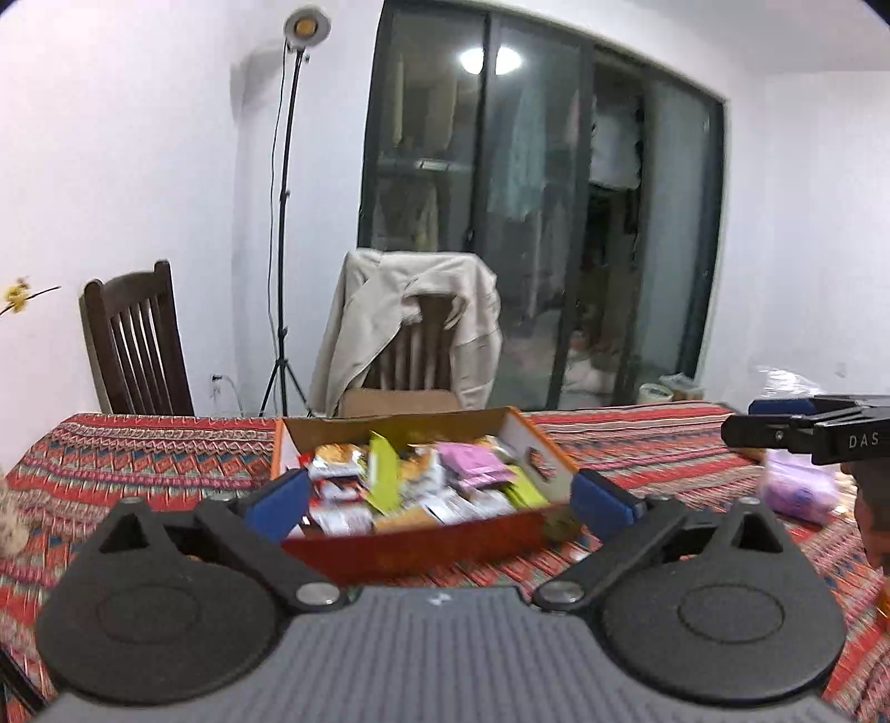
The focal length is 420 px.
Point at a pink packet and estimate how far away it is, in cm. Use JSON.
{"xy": [473, 461], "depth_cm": 48.9}
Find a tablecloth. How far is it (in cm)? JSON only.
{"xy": [139, 451], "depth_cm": 48.1}
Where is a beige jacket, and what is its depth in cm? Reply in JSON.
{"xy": [372, 311], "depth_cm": 124.4}
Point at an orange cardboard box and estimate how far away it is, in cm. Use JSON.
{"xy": [422, 543], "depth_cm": 34.8}
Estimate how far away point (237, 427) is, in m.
0.592
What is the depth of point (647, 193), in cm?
208.9
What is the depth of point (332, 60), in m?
1.448
